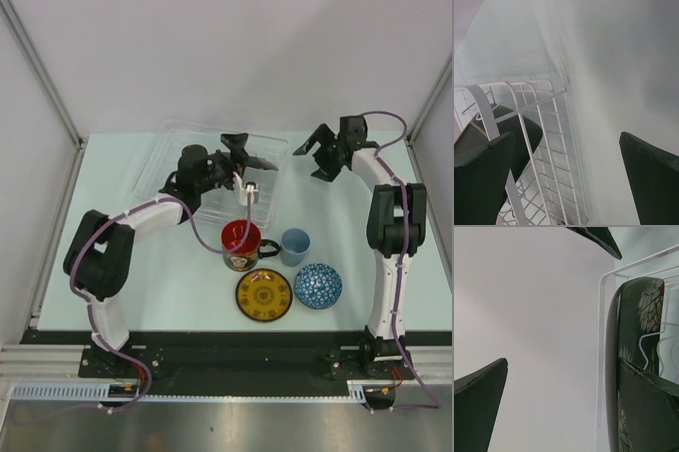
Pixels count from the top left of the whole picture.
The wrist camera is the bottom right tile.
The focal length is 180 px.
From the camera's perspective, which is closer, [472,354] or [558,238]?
[472,354]

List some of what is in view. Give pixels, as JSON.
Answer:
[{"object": "plate", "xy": [631, 330]}]

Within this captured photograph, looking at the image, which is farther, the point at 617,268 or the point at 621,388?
the point at 617,268

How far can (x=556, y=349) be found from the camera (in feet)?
1.412

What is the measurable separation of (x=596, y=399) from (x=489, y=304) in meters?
0.337

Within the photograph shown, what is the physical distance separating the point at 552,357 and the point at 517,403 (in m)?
0.129

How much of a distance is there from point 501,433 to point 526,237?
0.462 meters

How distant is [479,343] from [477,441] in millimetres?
331

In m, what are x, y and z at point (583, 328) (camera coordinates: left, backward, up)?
(-0.042, -0.451, 0.028)

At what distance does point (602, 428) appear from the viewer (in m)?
0.439

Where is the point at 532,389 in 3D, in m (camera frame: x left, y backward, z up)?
(0.077, -0.409, -0.111)

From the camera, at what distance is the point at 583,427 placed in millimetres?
429

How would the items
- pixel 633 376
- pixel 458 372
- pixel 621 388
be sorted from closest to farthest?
1. pixel 633 376
2. pixel 621 388
3. pixel 458 372

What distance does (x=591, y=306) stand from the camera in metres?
0.462

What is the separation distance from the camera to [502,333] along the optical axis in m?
0.404

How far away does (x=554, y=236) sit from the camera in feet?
1.500

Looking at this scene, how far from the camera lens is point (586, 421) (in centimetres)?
43.2

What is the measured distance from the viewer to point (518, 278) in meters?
0.424
